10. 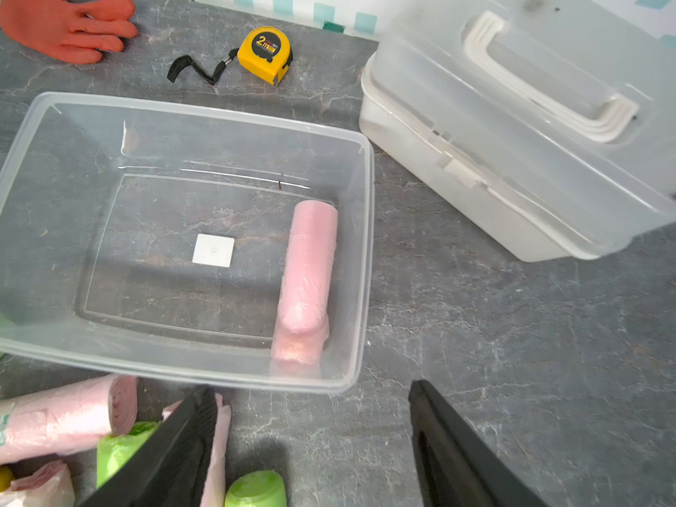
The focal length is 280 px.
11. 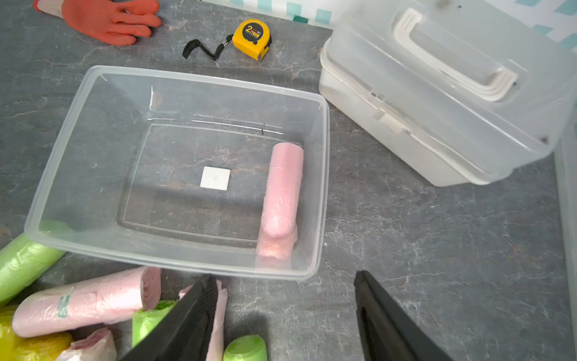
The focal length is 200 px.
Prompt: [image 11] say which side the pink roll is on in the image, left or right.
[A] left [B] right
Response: [A] left

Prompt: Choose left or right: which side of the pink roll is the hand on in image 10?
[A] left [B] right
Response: [B] right

